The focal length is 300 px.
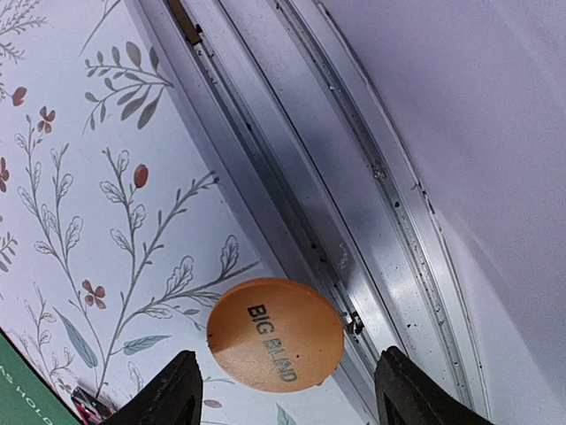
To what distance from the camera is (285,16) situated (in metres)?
0.122

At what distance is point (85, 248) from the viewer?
102mm

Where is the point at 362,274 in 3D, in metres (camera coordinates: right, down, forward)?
(0.030, 0.025, 0.113)

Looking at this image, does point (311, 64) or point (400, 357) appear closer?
point (400, 357)

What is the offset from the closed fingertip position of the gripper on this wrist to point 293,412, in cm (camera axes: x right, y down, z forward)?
(0.2, 3.2, 1.4)

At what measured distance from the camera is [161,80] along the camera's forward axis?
3.40 inches

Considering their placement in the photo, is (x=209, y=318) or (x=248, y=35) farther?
(x=248, y=35)

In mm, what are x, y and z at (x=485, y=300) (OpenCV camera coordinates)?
(107, 48, 131)

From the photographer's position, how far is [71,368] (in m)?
0.119

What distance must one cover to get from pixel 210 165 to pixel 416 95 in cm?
8.8

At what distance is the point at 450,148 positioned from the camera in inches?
4.37

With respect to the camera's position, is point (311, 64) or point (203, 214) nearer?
point (203, 214)

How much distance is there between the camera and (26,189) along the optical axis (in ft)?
0.328

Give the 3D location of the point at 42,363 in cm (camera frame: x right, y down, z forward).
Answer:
(-14.4, 9.0, 12.2)

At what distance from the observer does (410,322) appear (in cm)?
14.5

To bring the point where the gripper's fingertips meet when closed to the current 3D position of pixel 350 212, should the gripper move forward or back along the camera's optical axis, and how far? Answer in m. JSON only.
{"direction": "forward", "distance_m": 0.043}

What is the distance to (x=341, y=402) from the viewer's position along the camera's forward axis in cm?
10.4

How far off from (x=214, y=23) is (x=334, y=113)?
2.55 inches

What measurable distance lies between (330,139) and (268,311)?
8.0 cm

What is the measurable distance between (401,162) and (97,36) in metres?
0.138

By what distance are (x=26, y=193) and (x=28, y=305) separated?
63 millimetres

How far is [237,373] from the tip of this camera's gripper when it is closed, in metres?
0.019

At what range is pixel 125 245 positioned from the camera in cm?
9.9

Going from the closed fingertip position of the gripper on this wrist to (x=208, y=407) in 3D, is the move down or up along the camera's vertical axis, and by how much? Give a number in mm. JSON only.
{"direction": "down", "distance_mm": 35}

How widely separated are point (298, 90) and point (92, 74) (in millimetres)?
87
